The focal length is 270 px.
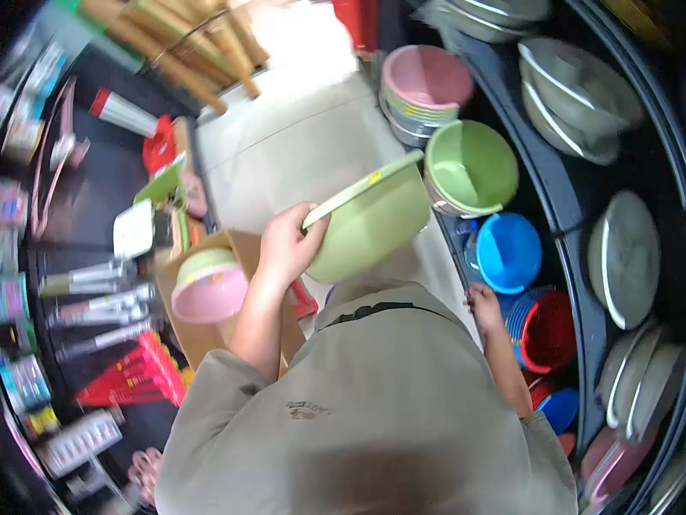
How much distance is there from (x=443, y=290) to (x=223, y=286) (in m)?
1.10

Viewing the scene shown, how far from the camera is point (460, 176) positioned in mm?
1187

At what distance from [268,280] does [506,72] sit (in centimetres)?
71.6

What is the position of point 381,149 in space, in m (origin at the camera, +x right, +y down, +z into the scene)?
(0.215, -0.619, 1.425)

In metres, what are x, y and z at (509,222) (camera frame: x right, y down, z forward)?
(0.791, -0.173, 1.078)

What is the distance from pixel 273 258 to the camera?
33.9cm

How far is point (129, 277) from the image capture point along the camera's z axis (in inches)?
34.15

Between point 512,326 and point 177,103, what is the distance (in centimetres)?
274.9

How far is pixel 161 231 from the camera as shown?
1.18 meters

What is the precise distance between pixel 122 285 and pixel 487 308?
4.378 ft

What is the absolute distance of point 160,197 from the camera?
1.42 metres

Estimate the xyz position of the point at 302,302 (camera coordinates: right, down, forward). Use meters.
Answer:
(-0.227, 0.250, 1.438)

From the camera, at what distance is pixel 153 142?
1.46 metres

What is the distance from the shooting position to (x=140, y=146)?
58.87 inches

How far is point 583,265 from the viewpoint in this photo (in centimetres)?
45.5

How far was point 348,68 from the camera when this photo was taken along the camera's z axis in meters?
1.46

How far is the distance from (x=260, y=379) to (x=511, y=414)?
13.17 inches

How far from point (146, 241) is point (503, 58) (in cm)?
145.0
